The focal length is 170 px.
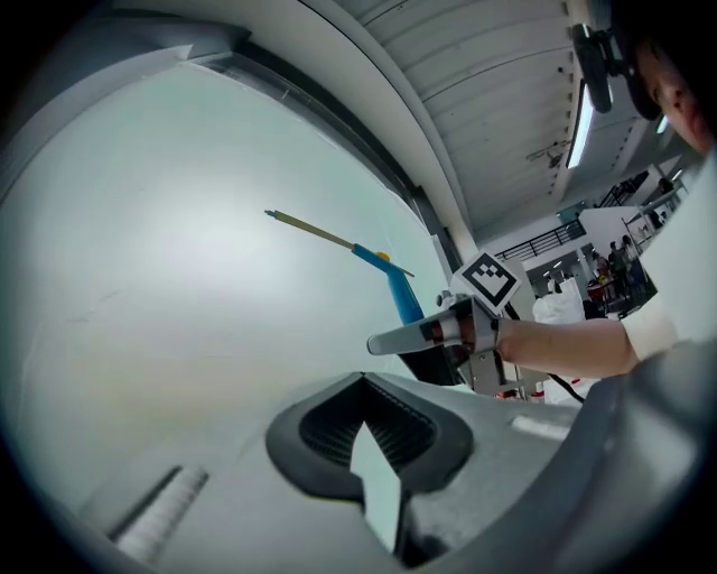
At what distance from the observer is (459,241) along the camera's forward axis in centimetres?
198.4

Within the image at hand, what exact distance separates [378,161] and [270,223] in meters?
1.211

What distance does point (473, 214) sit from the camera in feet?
7.626

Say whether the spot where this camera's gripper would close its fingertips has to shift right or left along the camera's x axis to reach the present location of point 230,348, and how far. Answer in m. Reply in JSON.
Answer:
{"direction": "left", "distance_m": 0.126}

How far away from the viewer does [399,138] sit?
0.956m

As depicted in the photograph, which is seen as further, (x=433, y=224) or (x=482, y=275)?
(x=433, y=224)

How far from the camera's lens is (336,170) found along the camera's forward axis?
0.414 m

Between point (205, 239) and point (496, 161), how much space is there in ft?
8.492

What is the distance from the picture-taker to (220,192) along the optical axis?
15.8cm

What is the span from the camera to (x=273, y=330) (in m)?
0.167

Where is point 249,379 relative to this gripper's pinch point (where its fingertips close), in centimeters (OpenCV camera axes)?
(-11.1, 3.1, 2.0)

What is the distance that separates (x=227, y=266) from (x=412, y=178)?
162.6 cm

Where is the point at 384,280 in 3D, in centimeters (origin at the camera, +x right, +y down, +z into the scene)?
(5.9, -1.8, 39.3)

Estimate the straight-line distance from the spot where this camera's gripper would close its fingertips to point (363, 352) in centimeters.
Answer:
15.7

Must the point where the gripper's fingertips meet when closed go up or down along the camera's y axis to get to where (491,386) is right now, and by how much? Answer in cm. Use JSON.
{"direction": "down", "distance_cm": 5.2}

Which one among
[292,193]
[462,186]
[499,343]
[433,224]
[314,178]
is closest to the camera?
[499,343]

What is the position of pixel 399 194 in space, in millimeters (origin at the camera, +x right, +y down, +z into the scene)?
(344, -821, 1346)

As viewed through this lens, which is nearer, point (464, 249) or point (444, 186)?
point (444, 186)

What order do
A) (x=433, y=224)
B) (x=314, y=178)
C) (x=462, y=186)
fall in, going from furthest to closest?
(x=462, y=186) > (x=433, y=224) > (x=314, y=178)

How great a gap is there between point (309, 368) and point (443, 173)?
1786mm

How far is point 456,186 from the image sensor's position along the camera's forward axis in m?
1.553

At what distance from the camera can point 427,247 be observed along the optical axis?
967 millimetres

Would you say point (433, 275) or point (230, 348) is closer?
point (230, 348)

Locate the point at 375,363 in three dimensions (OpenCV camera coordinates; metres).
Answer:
(0.027, 0.127, 0.272)

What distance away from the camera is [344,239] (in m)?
0.328

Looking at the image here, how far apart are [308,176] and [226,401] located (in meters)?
0.387

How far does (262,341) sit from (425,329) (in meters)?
0.170
